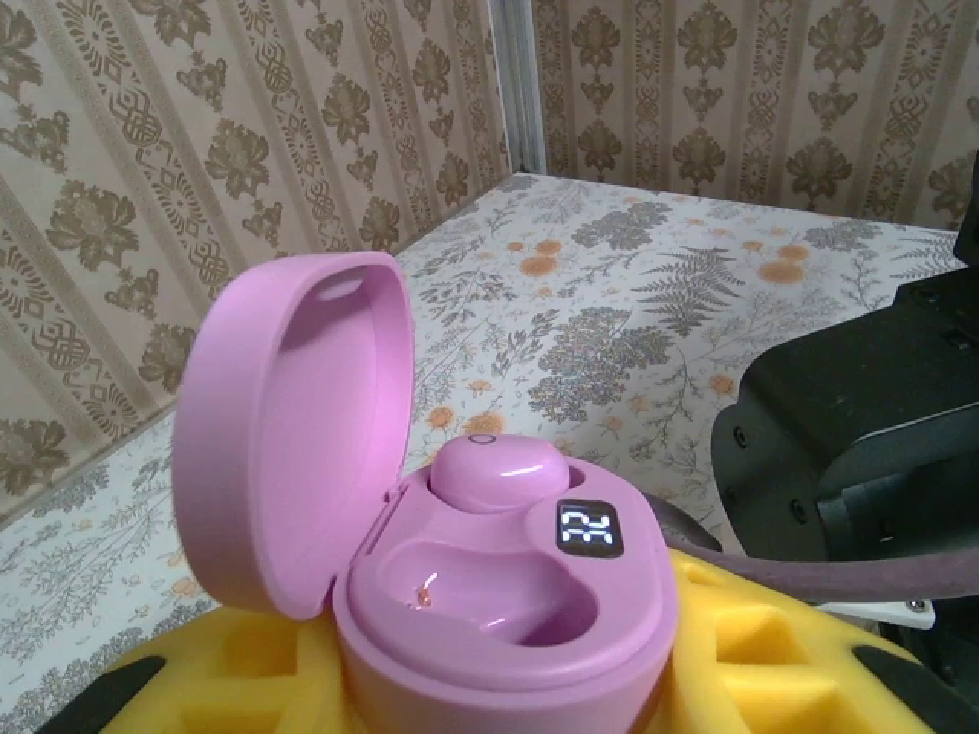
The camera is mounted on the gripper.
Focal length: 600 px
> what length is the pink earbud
Maybe 2.0 centimeters.
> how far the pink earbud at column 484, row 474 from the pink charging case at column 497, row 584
Best guess: 1.8 centimeters.
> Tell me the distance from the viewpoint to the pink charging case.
It's 7.1 centimeters away.
